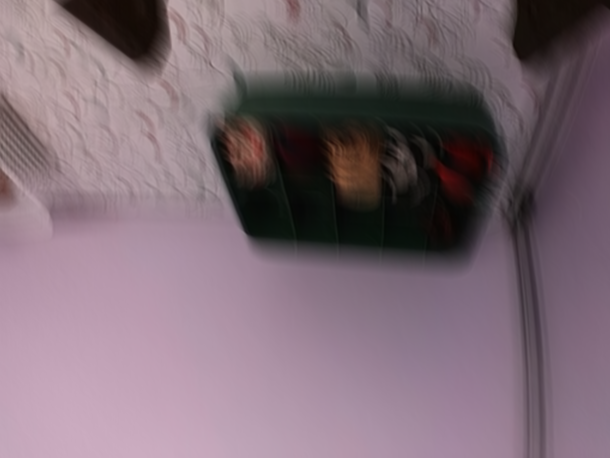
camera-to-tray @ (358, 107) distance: 392 millimetres
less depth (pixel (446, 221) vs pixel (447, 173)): pixel (447, 173)
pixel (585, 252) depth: 378 millimetres
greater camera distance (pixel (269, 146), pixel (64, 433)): pixel (64, 433)
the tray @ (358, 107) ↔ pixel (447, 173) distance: 116 millimetres
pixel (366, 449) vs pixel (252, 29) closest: pixel (252, 29)
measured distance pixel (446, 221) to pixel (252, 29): 313 millimetres
